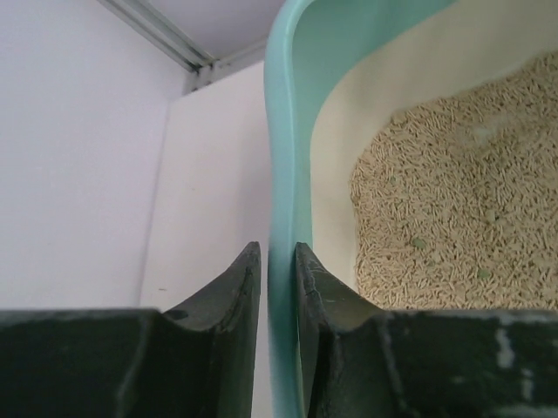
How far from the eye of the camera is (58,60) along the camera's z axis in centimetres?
38.7

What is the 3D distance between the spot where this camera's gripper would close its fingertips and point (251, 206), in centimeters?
22.7

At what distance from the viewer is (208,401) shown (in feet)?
0.175

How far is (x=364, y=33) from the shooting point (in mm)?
221

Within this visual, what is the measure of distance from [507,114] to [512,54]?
0.038 metres

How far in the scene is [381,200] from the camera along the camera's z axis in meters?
0.240

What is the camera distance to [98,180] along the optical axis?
40.9cm

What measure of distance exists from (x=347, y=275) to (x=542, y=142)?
5.79 inches

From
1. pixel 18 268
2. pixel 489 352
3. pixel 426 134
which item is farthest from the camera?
pixel 18 268

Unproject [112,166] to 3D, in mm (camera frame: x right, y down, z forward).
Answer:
(-213, -54, 427)

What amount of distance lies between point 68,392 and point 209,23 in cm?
54.0

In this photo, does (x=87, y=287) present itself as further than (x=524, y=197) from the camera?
Yes

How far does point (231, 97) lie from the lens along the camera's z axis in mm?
449

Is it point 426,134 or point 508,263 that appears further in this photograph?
point 426,134

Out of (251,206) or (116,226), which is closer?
(251,206)

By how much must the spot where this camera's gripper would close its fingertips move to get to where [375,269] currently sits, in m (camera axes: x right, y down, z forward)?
(0.068, 0.024, 0.089)

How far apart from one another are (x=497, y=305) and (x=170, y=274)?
34.1 cm

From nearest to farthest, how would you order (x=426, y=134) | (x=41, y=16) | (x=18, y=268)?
(x=426, y=134) → (x=18, y=268) → (x=41, y=16)

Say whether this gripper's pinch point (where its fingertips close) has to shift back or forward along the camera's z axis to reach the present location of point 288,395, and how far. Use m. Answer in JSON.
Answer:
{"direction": "back", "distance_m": 0.034}

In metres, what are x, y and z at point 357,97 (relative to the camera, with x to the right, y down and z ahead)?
(0.054, -0.079, 0.240)

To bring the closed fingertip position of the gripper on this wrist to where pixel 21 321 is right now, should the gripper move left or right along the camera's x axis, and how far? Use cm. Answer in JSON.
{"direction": "left", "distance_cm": 2.4}

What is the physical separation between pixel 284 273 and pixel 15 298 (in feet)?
1.092

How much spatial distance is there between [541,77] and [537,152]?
0.047m

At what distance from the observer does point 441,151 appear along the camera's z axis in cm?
22.6

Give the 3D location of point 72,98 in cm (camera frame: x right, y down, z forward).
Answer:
(-24.6, -13.1, 39.5)

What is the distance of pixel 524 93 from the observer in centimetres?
20.7

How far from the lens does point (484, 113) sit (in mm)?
216
